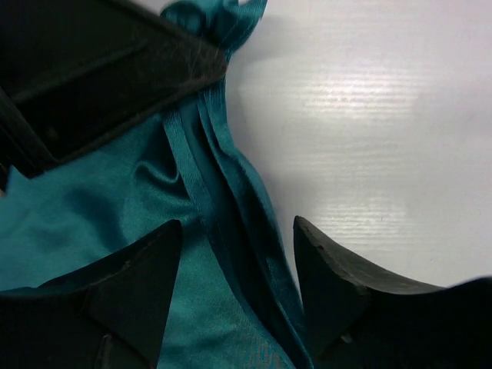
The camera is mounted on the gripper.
Input: Should the hand be moved left or right to match up with the cloth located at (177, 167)?
Output: Left.
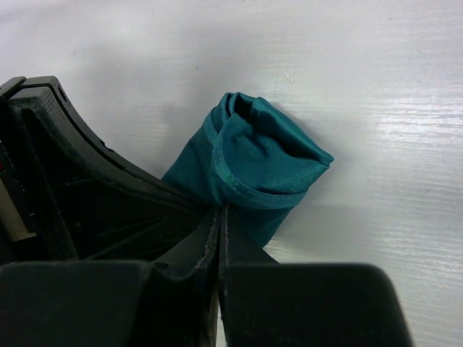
Input: Should the hand be moved left or right to match up with the narrow teal-green cloth case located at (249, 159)?
Output: Right.
